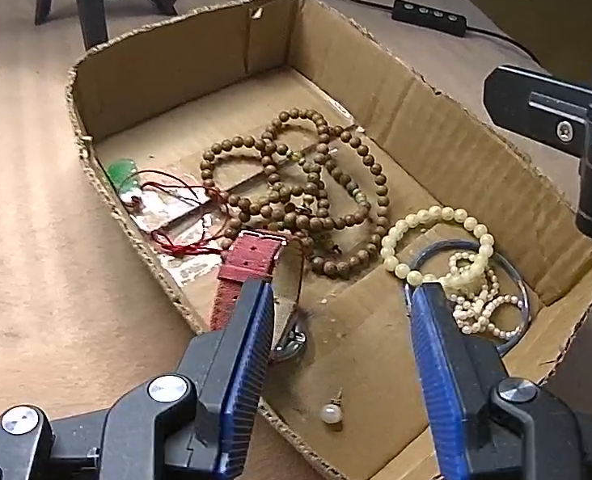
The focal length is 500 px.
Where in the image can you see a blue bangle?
(479, 298)

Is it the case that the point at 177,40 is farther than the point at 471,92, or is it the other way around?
the point at 471,92

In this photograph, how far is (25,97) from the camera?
0.999 feet

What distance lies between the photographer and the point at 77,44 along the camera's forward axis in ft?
1.12

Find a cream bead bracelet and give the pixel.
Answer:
[439,225]

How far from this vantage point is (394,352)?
0.761ft

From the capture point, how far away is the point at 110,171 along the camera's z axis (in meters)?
0.27

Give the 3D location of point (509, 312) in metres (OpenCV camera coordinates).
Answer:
(0.113, 0.041, 0.248)

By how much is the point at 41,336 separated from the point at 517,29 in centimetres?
121.9

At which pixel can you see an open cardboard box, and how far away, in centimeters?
[508,153], 24.0 centimeters

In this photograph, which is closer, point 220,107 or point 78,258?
point 78,258

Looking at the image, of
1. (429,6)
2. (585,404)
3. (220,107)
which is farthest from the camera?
(429,6)

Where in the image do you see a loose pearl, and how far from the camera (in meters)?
(331, 415), 0.212 meters

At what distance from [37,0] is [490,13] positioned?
110.2 centimetres

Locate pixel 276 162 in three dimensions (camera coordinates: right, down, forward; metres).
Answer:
(-0.012, -0.045, 0.286)

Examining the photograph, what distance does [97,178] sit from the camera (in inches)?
7.85

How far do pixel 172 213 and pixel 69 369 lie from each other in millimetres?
99

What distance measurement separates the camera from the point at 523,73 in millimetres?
124

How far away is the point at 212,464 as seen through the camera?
0.236 ft

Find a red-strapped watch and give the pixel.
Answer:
(245,274)

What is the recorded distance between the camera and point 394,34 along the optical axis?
0.39 meters

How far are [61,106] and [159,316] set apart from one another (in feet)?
0.56
